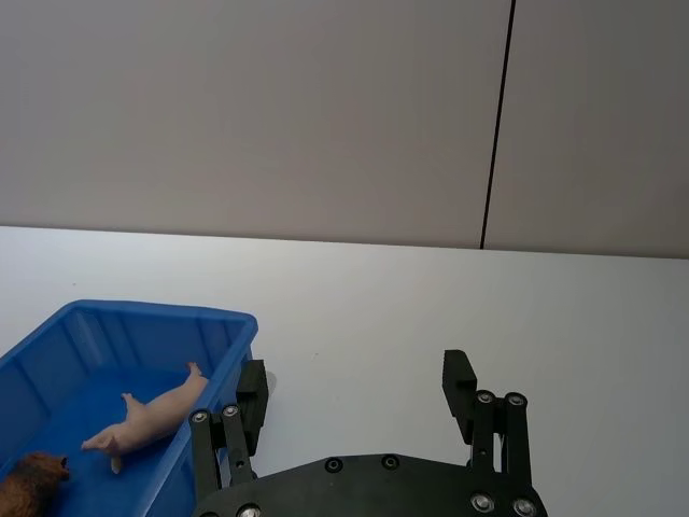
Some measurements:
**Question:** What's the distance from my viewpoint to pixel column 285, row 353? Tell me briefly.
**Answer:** Approximately 408 millimeters.

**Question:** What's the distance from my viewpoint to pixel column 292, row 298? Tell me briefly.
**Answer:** Approximately 482 millimeters.

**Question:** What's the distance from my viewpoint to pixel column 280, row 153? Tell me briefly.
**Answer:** Approximately 543 millimeters.

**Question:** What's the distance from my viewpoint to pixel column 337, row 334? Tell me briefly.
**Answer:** Approximately 427 millimeters.

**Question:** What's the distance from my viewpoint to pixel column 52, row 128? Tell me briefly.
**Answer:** Approximately 581 millimeters.

